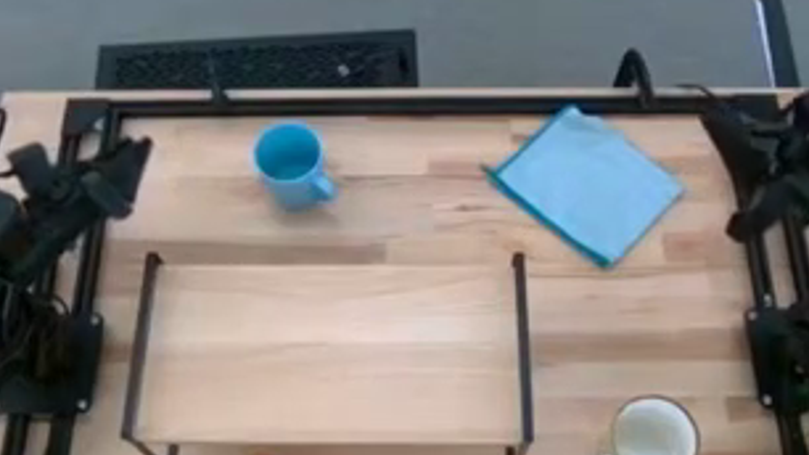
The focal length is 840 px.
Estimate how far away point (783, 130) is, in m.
0.800
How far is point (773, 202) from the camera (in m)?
0.732
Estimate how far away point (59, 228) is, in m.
0.895
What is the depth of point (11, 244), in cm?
83.3
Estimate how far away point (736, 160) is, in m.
0.808
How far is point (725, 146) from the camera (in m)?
0.808
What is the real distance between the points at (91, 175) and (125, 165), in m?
0.068
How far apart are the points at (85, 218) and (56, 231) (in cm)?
3.4
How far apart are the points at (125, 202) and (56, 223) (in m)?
0.087
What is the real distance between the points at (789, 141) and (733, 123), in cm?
5.4
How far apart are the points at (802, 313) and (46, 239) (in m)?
0.816
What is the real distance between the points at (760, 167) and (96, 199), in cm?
64.7
